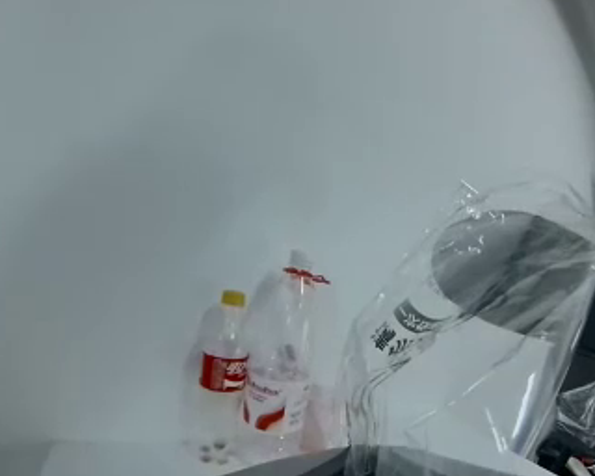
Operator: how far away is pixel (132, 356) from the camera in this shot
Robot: Maybe 32.2 cm.
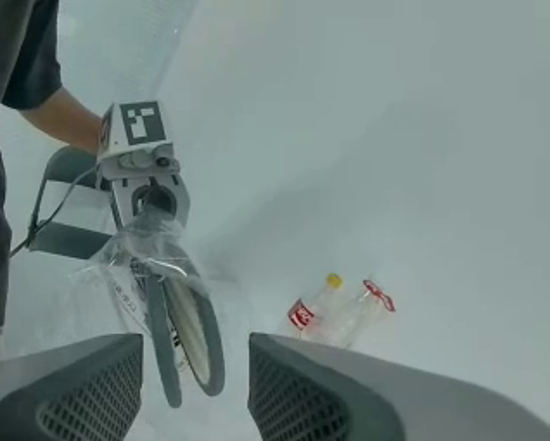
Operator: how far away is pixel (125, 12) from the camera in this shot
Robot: Maybe 78.9 cm.
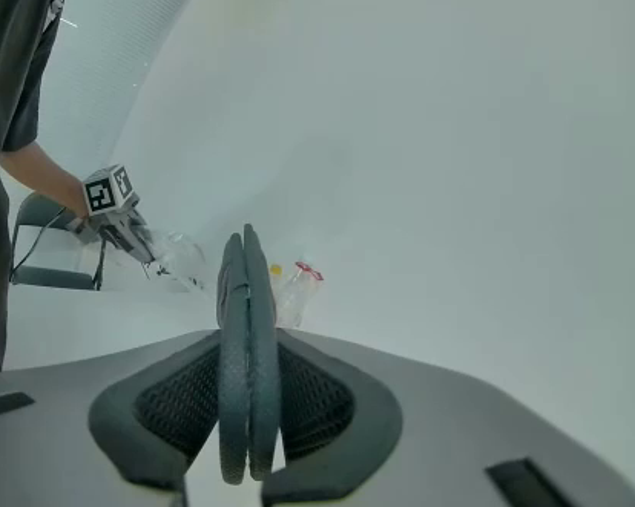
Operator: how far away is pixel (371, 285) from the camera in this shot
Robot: Maybe 49.7 cm.
